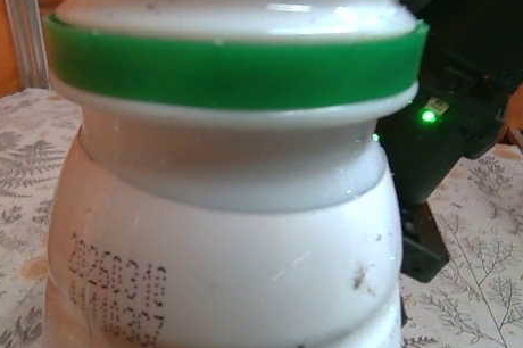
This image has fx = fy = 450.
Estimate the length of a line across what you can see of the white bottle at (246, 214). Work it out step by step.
True size: about 4.7 cm
Edges: (53, 213), (398, 216)
Apparent size = sqrt((398 - 53)^2 + (216 - 213)^2) = 345 px
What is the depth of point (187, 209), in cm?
5.0
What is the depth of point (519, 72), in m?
0.152
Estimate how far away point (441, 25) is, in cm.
15.0
